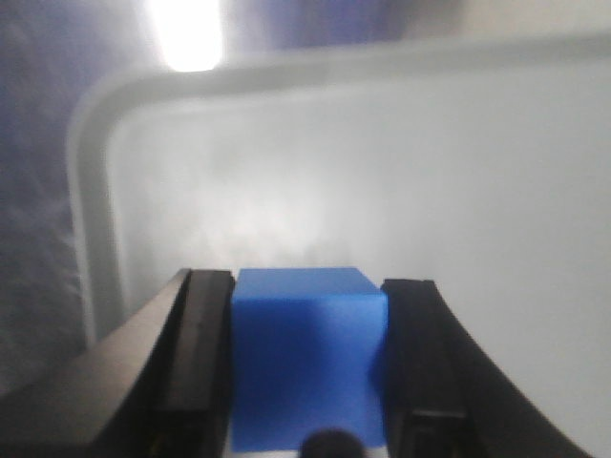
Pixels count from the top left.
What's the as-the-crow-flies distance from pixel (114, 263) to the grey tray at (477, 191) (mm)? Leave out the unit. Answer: 160
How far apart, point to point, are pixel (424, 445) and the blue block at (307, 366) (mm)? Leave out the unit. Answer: 30
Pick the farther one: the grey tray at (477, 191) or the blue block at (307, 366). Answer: grey tray
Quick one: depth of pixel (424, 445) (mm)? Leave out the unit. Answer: 76
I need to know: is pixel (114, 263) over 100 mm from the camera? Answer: Yes
